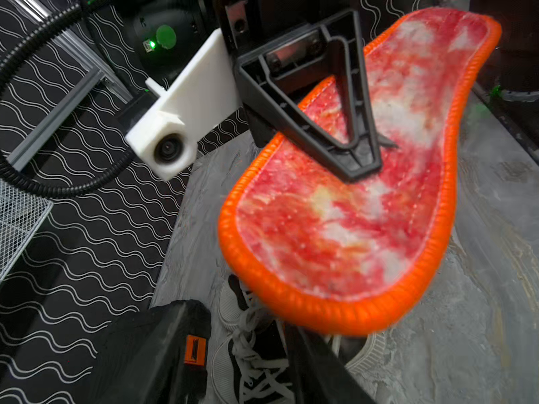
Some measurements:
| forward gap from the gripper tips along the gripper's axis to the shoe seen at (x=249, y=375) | 94mm |
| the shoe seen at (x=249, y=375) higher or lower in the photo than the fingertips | lower |
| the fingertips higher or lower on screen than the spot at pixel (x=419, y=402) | higher |
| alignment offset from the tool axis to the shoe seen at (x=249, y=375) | 17mm to the right, 236mm down |
